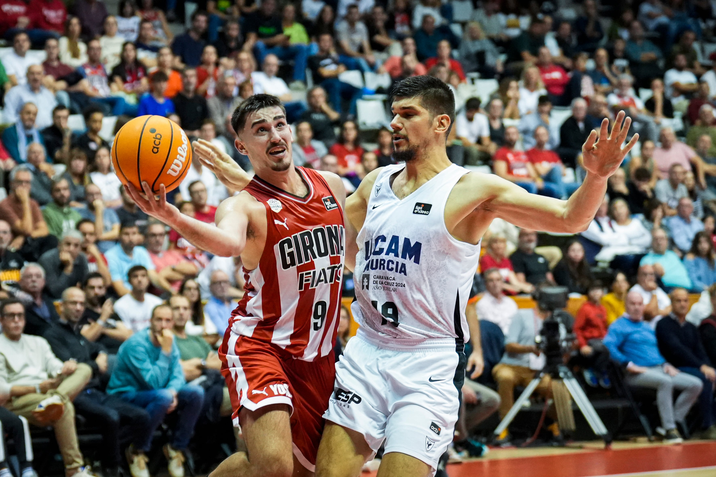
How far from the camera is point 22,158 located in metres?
10.6

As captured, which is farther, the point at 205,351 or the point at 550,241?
the point at 550,241

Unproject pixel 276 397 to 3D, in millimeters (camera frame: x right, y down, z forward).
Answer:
(-405, 787, 4215)

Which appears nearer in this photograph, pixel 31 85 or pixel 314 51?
pixel 31 85

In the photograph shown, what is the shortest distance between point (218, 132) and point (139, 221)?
2174mm

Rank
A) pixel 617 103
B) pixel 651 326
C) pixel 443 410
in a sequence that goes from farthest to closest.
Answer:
pixel 617 103 → pixel 651 326 → pixel 443 410

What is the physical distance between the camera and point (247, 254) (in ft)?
14.8

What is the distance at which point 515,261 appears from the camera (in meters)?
11.3

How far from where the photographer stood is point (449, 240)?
4133mm

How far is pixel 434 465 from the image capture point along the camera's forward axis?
13.1 feet

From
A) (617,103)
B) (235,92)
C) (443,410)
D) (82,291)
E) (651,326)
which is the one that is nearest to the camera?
(443,410)

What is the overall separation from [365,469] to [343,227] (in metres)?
4.24

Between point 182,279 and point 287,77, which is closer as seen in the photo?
point 182,279

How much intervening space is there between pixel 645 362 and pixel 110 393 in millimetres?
6113

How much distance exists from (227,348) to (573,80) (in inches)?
495

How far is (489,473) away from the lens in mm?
8008

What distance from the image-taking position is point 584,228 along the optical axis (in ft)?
13.1

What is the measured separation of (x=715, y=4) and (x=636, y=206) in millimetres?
8293

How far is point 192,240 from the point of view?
3840 millimetres

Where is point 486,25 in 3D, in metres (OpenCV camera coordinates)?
(2.55, -4.23, 16.89)

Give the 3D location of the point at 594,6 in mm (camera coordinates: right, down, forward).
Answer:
(5011, -4921, 18047)

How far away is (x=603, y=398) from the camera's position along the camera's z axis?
10195mm

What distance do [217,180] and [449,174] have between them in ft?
24.3
